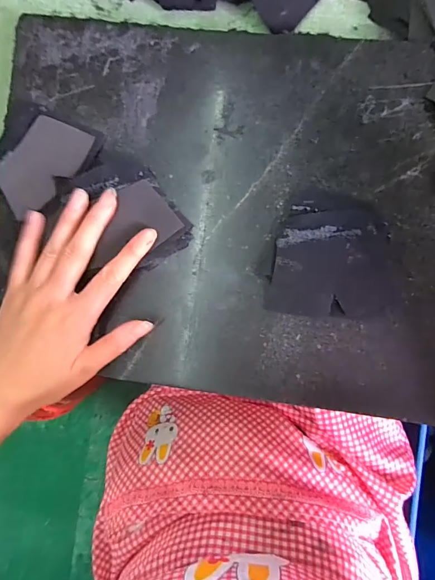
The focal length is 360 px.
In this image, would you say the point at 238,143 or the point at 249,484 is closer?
the point at 238,143

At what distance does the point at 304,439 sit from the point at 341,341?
140mm

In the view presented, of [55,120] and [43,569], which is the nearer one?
[55,120]

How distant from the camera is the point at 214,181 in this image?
0.978 feet

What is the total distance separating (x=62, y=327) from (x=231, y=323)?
129 millimetres

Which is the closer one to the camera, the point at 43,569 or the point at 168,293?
the point at 168,293

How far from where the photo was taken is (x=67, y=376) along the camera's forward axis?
263 mm

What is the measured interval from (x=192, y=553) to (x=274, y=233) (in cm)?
27.2

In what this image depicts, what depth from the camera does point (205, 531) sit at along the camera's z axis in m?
0.31

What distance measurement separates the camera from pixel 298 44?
0.962 ft

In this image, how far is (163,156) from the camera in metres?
0.30

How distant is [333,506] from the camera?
0.34 m

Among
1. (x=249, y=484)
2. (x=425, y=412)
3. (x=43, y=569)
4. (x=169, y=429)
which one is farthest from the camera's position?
(x=43, y=569)

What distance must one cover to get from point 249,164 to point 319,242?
8.6 centimetres

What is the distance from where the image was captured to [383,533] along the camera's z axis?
0.36 metres

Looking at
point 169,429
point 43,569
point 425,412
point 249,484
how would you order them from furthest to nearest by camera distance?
point 43,569, point 169,429, point 249,484, point 425,412

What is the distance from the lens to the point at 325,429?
0.38 m

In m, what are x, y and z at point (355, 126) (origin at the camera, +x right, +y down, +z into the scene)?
(0.110, -0.130, 0.289)

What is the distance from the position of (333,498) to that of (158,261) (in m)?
0.28

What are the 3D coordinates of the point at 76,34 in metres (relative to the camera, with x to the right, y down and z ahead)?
(-0.120, -0.218, 0.308)

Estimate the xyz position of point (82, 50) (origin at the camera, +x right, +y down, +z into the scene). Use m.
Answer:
(-0.114, -0.204, 0.308)

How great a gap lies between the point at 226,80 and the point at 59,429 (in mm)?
1133

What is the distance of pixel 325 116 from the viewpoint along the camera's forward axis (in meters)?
0.29
